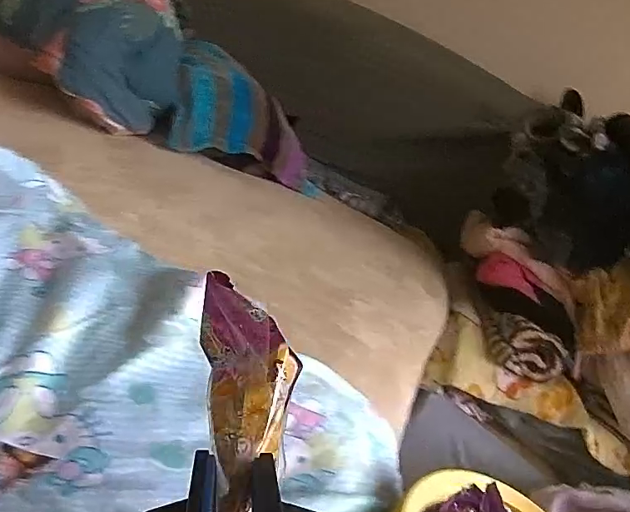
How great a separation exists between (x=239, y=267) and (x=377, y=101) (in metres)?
1.129

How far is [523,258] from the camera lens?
3.609 feet

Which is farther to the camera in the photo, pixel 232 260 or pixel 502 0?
pixel 502 0

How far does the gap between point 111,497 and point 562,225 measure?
1057 millimetres

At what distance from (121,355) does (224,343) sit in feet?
0.807

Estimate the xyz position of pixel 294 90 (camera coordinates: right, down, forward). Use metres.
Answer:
(-0.056, -0.564, 1.674)

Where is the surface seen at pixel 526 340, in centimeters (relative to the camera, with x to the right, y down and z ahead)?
(46.1, 16.5, 102.8)

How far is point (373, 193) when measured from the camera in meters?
1.544

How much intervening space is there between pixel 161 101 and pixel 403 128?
0.813 meters

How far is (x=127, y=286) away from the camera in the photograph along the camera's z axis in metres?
0.433

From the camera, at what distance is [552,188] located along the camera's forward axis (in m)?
1.095

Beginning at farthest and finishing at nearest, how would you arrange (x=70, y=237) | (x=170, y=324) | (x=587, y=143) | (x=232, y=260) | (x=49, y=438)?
1. (x=587, y=143)
2. (x=232, y=260)
3. (x=70, y=237)
4. (x=170, y=324)
5. (x=49, y=438)

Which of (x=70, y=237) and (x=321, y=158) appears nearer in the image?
(x=70, y=237)

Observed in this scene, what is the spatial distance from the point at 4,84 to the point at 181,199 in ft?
2.205

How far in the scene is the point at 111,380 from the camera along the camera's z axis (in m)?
0.323

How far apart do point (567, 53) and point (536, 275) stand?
1.062 metres

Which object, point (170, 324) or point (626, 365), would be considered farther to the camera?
point (626, 365)

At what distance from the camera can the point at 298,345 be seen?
557mm

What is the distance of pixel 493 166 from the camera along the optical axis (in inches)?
60.69

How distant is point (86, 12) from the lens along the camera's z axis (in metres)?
0.910

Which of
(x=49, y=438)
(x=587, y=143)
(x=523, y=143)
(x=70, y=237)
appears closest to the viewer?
(x=49, y=438)

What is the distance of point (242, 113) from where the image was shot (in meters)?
1.154

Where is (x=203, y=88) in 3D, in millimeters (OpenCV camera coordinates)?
(-246, -398, 1134)
